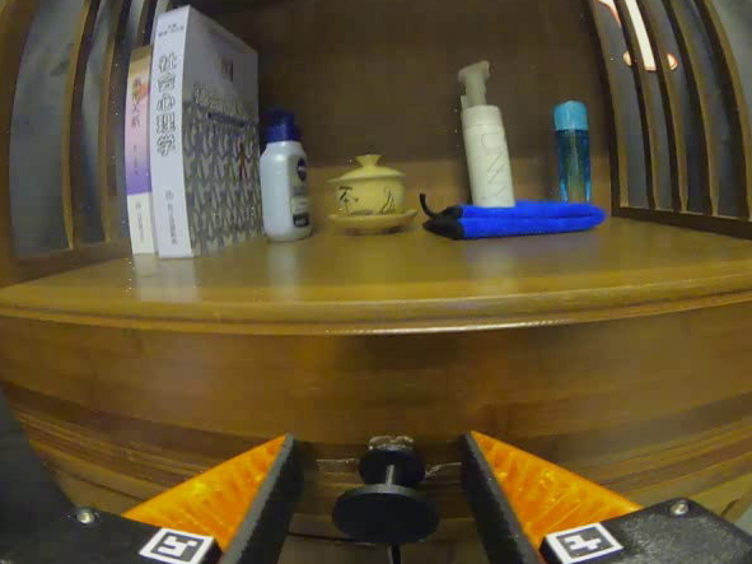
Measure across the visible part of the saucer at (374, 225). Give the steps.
Actual size ≈ 6.9 cm
Edge pixels: (336, 224), (410, 220)
Size in pixels = sqrt((410 - 336)^2 + (224 - 220)^2) = 74 px
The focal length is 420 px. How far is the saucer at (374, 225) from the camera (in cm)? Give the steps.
Depth = focal length * actual size / size in pixels = 420 * 6.9 / 74 = 39.2 cm
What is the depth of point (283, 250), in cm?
31.6
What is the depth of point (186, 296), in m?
0.177
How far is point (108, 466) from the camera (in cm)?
17.2
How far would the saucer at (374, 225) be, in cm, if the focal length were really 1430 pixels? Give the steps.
Depth = focal length * actual size / size in pixels = 1430 * 6.9 / 74 = 133.3 cm
